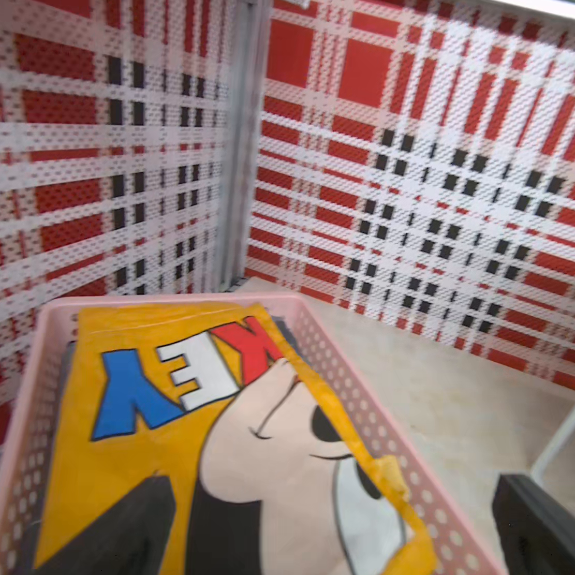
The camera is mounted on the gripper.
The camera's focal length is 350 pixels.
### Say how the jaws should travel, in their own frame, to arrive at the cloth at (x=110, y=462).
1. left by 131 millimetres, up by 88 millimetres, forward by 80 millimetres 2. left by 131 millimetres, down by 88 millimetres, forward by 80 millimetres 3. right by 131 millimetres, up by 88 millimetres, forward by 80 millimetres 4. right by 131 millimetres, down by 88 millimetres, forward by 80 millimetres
2

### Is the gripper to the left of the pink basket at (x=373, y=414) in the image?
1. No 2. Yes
2

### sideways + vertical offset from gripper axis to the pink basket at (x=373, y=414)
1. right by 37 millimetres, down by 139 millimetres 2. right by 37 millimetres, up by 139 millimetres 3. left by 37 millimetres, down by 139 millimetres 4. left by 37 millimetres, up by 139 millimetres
1

